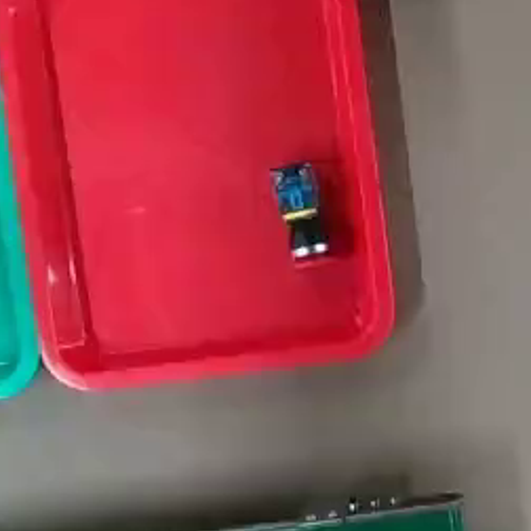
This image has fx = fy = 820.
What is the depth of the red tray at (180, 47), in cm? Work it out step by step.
Actual size ≈ 25.9 cm
Edges: (16, 168), (369, 122)
Size in the image = √((369 − 16)² + (168 − 122)²) = 356 px
Distance = focal length × actual size / size in the image = 820 × 25.9 / 356 = 59.7 cm
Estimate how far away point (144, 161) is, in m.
0.62
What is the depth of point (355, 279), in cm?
61.6
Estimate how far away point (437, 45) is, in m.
0.61
